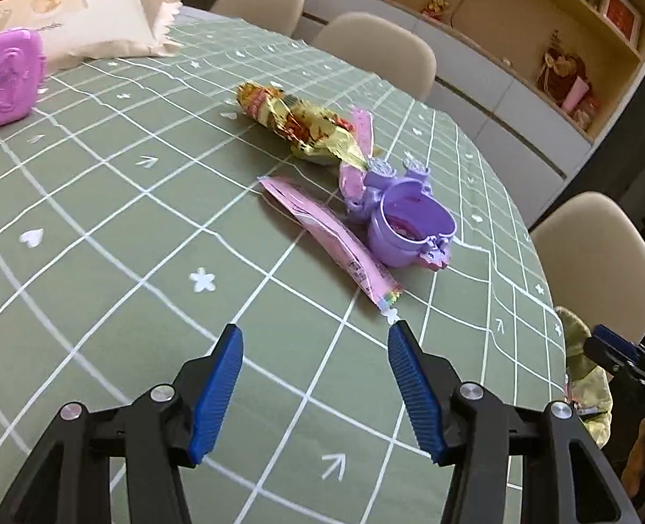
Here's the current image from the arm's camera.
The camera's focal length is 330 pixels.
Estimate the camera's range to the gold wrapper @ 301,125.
8.8 inches
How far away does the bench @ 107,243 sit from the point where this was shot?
5.7 inches
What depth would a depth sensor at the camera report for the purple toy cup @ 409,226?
9.3 inches
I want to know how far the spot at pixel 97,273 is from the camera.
5.3 inches
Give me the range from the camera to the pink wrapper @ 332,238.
7.8 inches
